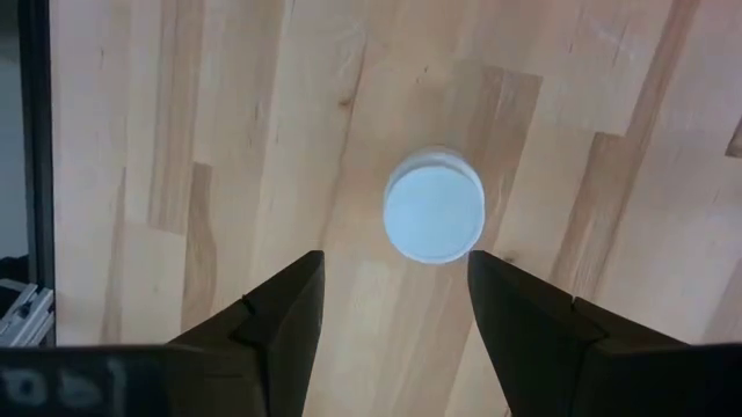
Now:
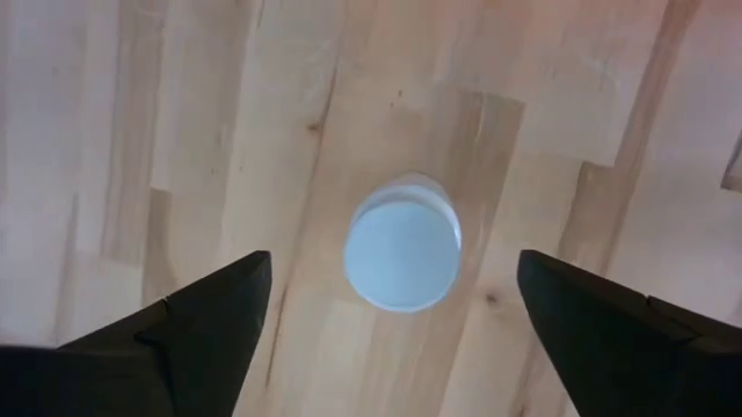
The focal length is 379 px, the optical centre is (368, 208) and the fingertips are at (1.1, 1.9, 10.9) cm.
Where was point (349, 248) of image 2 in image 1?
[389, 205]
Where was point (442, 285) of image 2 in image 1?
[466, 240]
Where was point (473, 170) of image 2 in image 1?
[493, 141]
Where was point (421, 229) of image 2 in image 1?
[450, 191]
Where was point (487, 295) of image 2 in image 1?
[505, 254]
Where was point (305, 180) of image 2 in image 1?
[337, 153]
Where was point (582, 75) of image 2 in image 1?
[597, 49]
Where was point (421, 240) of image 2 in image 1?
[452, 199]
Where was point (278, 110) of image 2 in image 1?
[312, 88]
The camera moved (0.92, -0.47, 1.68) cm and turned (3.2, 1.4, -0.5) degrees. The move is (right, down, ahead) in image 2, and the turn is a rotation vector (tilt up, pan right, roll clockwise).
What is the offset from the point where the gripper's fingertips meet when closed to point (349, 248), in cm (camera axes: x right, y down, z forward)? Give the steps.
Match in image 1: (389, 205)
Lens distortion: small
Corrected for the turn = (389, 205) rotated by (-3.2, -1.4, 0.5) degrees = (380, 226)
Parallax in x = 380 - 349 = 31 px
Pixels from centre = 380 - 368 = 12 px
Depth = (focal length * move right - pixels from centre * move ahead) / parallax = (379 * 0.92 - 12 * 1.68) / 31 = (348.68 - 20.16) / 31 = 328.52 / 31 = 10.6 cm
Right of the camera = (x - centre x) * depth / focal length = (349 - 368) * 10.6 / 379 = -0.5 cm
Down from the camera = (y - centre y) * depth / focal length = (248 - 208) * 10.6 / 379 = 1.1 cm
From the fingertips = (right, down, depth) - fingertips = (-0.5, 1.1, 10.6) - (1.1, 1.9, 10.9) = (-1.6, -0.8, -0.3) cm
Is that point where the fingertips would close? yes
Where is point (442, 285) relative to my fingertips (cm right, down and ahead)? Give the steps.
Match in image 1: (466, 240)
Lens distortion: small
Corrected for the turn = (466, 240) rotated by (-3.2, -1.4, 0.5) degrees = (456, 262)
Parallax in y = 262 - 285 = -23 px
Pixels from centre = 262 - 208 = 54 px
Depth = (focal length * move down - pixels from centre * move ahead) / parallax = (379 * (-0.47) - 54 * 1.68) / (-23) = (-178.13 - 90.72) / (-23) = -268.85 / (-23) = 11.7 cm
Right of the camera = (x - centre x) * depth / focal length = (442 - 368) * 11.7 / 379 = 2.3 cm
Down from the camera = (y - centre y) * depth / focal length = (285 - 208) * 11.7 / 379 = 2.4 cm
From the fingertips = (right, down, depth) - fingertips = (2.3, 2.4, 11.7) - (1.1, 1.9, 10.9) = (1.2, 0.5, 0.8) cm
Is that point where the fingertips would close? maybe
